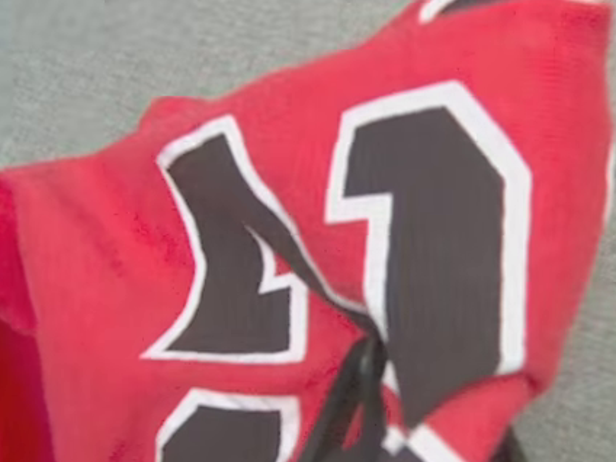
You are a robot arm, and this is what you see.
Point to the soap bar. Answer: No soap bar in view, so I can't say.
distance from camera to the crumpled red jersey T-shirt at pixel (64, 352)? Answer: About 12.7 centimeters
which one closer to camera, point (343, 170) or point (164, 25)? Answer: Point (343, 170)
